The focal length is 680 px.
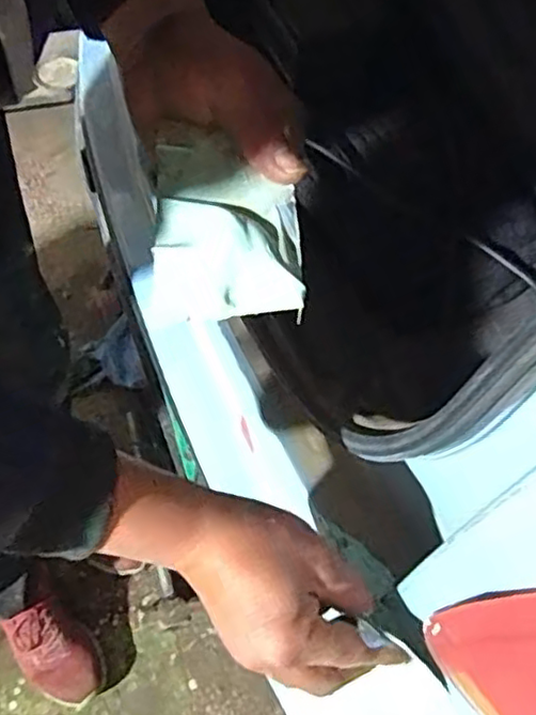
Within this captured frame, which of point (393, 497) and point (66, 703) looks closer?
point (393, 497)

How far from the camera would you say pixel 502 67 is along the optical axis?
587 millimetres

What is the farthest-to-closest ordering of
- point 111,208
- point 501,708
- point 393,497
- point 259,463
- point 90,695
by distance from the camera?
1. point 90,695
2. point 111,208
3. point 259,463
4. point 393,497
5. point 501,708

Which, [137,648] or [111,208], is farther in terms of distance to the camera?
[137,648]

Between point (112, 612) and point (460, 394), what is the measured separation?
3.075ft

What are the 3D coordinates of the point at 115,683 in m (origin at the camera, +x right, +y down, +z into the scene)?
(-0.240, 0.513, 1.054)

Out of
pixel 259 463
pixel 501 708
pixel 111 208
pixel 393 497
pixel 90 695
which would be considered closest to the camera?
pixel 501 708

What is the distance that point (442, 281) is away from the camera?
0.66m

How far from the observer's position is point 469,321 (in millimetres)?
647

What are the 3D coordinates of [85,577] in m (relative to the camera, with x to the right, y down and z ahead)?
(-0.307, 0.370, 1.126)

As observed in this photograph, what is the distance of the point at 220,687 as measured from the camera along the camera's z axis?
1.05 m

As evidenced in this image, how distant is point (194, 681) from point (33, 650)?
0.828 feet

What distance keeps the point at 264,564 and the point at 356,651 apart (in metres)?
0.08

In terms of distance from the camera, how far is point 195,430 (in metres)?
0.67

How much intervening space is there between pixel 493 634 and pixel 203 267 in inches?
9.29

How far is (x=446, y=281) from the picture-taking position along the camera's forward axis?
0.66 m

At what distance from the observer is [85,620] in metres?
1.12

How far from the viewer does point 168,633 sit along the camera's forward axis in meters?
1.09

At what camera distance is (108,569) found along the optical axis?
1.13 m

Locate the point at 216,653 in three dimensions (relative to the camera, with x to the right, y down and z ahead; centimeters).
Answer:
(-8.5, 48.0, 109.0)

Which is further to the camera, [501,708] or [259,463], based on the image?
[259,463]

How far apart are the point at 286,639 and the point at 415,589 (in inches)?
3.97

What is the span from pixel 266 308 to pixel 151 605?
905 millimetres
